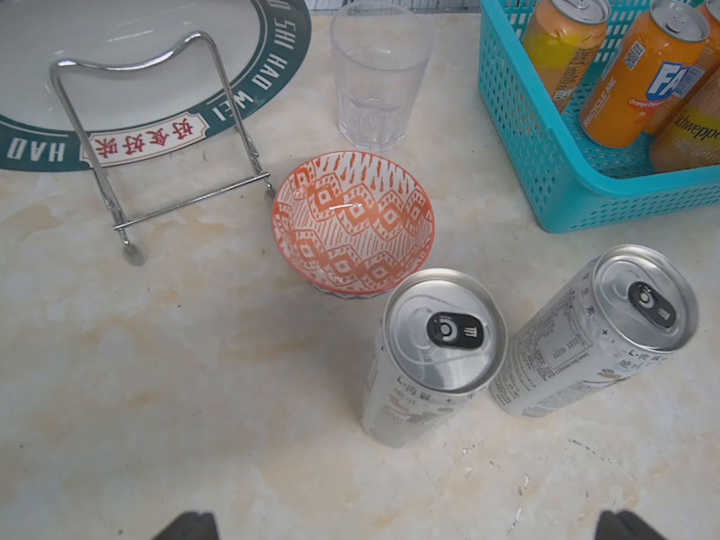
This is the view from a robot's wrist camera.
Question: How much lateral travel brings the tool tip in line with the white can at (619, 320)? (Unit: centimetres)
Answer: 10.2 cm to the right.

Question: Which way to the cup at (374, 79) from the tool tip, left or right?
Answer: Left.

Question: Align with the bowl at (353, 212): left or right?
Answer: Left.

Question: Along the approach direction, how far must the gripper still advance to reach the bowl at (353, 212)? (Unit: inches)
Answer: Approx. 10.5 in.

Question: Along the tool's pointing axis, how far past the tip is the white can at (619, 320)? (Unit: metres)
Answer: Approx. 0.099 m.

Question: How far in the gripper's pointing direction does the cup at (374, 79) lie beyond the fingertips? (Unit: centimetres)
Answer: Approx. 28.8 cm.

